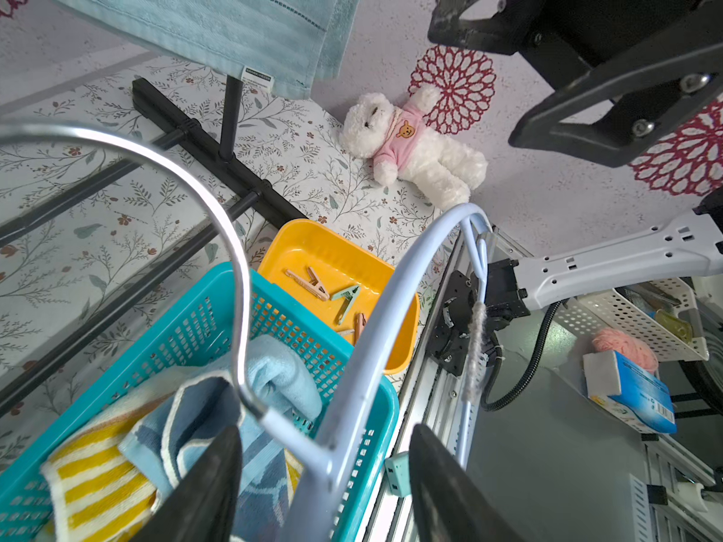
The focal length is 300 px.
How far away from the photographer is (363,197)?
24.43 inches

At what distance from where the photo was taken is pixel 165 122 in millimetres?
472

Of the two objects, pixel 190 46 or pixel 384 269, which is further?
pixel 384 269

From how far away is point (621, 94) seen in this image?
0.453ft

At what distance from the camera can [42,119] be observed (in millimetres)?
397

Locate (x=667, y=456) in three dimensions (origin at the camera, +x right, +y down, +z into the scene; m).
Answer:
(0.612, 0.350, 0.684)

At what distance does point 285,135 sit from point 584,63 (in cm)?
53.4

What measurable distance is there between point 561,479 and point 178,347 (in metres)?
0.633

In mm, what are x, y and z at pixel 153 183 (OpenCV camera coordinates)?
(-321, -127, 435)

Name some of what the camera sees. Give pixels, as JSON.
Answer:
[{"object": "hanger", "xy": [363, 338]}]

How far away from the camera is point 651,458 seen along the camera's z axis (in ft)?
2.198

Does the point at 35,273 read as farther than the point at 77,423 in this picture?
Yes

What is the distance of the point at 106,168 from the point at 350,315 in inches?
16.19

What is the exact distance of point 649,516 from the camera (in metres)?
0.602

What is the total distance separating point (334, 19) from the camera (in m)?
0.272

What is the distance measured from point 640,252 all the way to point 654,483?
0.541 m

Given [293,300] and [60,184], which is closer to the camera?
[293,300]

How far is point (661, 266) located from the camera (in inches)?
14.22
